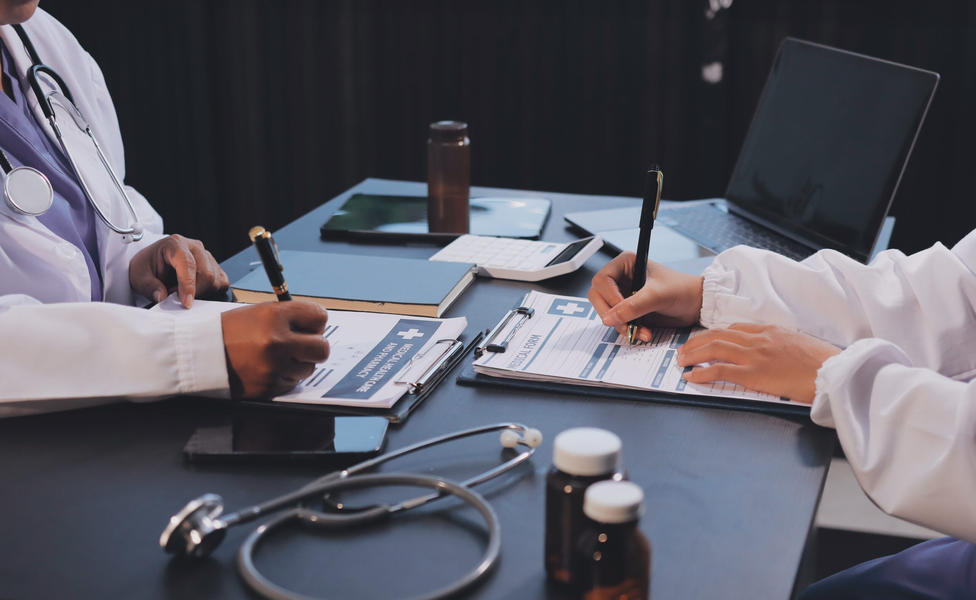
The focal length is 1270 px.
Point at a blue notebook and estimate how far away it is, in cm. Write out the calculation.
Position in the image: (362, 283)
Endpoints: (233, 283), (469, 283)
Apparent size = 469 − 233 = 236 px
Real size ≈ 21.6 cm
Depth = focal length × real size ÷ apparent size = 1270 × 21.6 ÷ 236 = 116.2 cm
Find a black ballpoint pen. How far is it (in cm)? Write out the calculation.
Position in the image: (644, 238)
Endpoints: (631, 344), (656, 166)
Apparent size = √((656 − 631)² + (344 − 166)²) = 180 px
Real size ≈ 15.0 cm
Depth = focal length × real size ÷ apparent size = 1270 × 15.0 ÷ 180 = 105.8 cm
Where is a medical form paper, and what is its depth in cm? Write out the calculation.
Position in the image: (597, 353)
Endpoints: (498, 335), (797, 402)
Apparent size = √((797 − 498)² + (402 − 335)²) = 306 px
Real size ≈ 24.8 cm
Depth = focal length × real size ÷ apparent size = 1270 × 24.8 ÷ 306 = 102.9 cm
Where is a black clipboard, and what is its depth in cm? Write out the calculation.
Position in the image: (605, 391)
Endpoints: (476, 353), (807, 417)
Apparent size = √((807 − 476)² + (417 − 353)²) = 337 px
Real size ≈ 25.8 cm
Depth = focal length × real size ÷ apparent size = 1270 × 25.8 ÷ 337 = 97.2 cm
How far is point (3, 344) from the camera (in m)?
0.935
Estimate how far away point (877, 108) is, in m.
1.309
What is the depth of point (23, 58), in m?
1.199
